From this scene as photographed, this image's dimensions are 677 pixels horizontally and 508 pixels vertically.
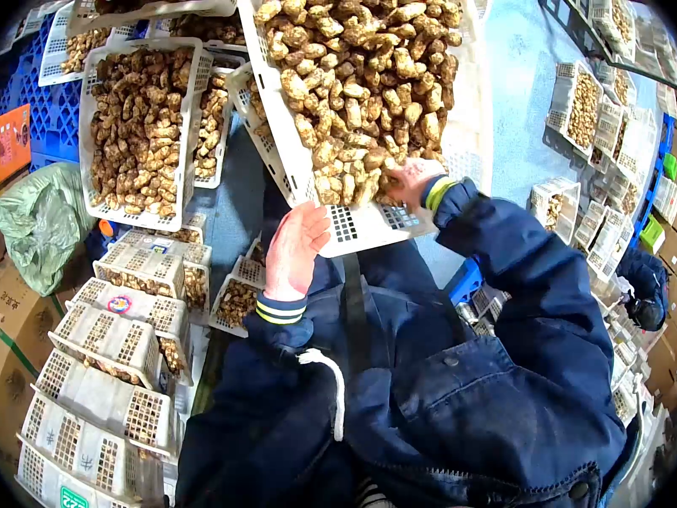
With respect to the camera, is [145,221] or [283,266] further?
[145,221]

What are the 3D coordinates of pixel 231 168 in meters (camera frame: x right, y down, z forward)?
(-0.446, -0.358, 0.982)

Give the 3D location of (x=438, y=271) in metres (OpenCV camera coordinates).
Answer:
(0.600, 0.107, 1.482)

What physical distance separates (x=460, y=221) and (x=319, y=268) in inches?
13.34

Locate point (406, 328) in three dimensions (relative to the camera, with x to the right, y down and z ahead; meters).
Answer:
(0.108, 0.119, 0.397)

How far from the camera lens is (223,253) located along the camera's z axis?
1.145 meters

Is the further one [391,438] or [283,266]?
[283,266]

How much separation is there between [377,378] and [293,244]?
197 millimetres

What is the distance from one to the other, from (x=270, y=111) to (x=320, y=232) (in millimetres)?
197

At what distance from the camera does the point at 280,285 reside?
331 millimetres

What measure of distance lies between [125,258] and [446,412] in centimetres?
95.2

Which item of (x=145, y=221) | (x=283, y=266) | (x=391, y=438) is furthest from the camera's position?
(x=145, y=221)

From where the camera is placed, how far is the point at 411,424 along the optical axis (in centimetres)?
16.9

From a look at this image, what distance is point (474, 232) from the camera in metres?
0.319

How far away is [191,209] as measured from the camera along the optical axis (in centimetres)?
103.1

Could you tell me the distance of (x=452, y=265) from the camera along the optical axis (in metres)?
1.457

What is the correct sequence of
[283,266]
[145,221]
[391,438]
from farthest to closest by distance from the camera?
[145,221] > [283,266] > [391,438]

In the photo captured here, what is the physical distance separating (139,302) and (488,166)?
0.963 meters

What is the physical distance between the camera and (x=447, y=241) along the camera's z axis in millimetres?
400

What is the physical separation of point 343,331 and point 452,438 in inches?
10.92

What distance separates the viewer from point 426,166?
411mm

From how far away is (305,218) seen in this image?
14.98 inches
